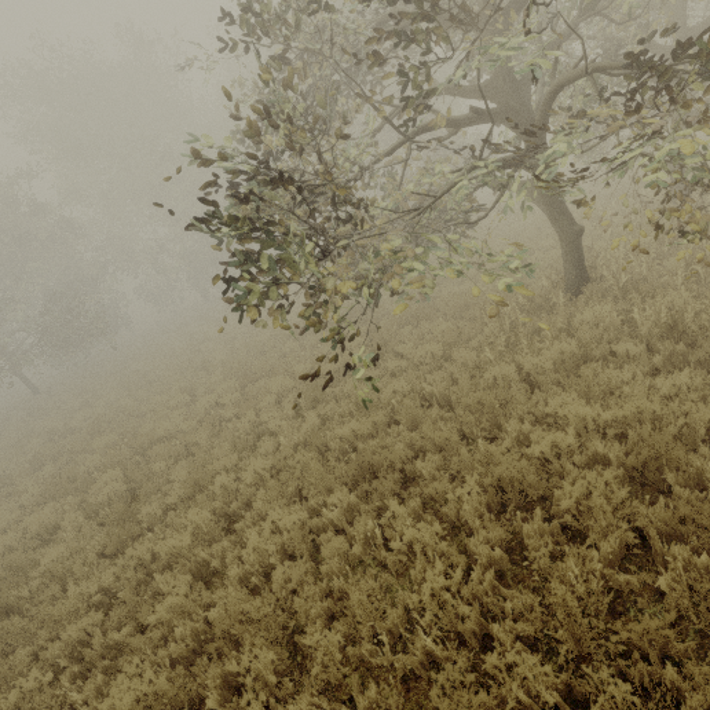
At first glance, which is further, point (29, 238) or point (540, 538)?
point (29, 238)

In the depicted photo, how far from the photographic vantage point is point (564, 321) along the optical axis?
26.6 feet

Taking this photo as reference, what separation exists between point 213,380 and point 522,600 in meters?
12.2

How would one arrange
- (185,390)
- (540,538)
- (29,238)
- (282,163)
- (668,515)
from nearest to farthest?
(668,515)
(540,538)
(282,163)
(185,390)
(29,238)

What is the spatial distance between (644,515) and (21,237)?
30.4m

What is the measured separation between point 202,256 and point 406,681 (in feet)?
106

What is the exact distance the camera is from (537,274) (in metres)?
11.9

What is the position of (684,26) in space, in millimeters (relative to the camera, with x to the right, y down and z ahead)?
(7777, -7712, 10364)

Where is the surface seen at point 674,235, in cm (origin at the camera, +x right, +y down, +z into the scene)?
(410, -151, 555)

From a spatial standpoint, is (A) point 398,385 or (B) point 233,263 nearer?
(B) point 233,263

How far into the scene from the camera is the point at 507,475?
5173mm

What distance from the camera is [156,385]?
1657 centimetres

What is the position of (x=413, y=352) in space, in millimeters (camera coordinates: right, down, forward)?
(1318, -27, 9814)

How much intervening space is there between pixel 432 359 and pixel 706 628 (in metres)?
6.78

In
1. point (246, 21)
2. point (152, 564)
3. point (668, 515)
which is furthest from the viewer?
point (152, 564)

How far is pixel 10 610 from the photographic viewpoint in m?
7.13

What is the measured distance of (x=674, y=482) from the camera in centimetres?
443

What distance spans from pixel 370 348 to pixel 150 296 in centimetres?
3285

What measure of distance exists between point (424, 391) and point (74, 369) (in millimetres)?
33149

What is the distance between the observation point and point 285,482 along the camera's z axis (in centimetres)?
762

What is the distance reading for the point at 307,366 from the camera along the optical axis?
473 inches

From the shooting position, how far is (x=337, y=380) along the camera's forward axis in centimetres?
1079

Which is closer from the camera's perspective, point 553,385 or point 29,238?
point 553,385
